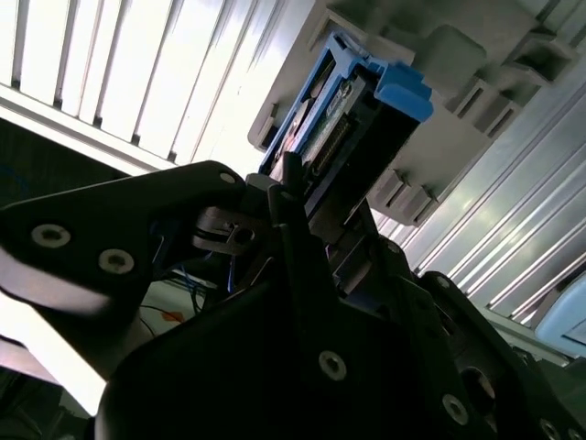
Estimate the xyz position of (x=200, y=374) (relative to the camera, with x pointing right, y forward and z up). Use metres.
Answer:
(-0.016, 0.063, -0.027)

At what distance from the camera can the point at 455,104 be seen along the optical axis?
32.0cm

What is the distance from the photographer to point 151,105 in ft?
1.163

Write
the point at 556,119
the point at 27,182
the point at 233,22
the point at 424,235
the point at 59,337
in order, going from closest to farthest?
the point at 59,337 < the point at 233,22 < the point at 556,119 < the point at 424,235 < the point at 27,182

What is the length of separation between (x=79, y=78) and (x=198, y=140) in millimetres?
124

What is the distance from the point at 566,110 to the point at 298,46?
10.24 inches

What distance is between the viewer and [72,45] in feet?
1.075

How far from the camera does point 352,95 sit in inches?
5.25

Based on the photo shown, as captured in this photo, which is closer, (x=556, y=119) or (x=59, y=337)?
(x=59, y=337)

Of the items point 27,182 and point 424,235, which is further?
point 27,182

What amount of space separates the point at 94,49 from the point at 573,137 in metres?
0.466

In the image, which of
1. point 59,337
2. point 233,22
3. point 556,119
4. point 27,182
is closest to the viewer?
point 59,337

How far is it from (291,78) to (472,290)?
0.344m

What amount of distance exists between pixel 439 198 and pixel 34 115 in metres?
0.430

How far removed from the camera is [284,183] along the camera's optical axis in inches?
5.01

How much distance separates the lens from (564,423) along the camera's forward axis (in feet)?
0.279

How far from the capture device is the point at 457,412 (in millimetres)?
70

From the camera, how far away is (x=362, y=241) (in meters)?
0.133

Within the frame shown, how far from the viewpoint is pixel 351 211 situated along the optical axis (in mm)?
138

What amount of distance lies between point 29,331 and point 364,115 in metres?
0.110

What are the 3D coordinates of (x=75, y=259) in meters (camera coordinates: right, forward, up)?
(-0.040, 0.067, -0.008)

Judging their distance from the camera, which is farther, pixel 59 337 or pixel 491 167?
pixel 491 167

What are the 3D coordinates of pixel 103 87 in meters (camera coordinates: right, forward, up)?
(-0.183, 0.347, 0.126)
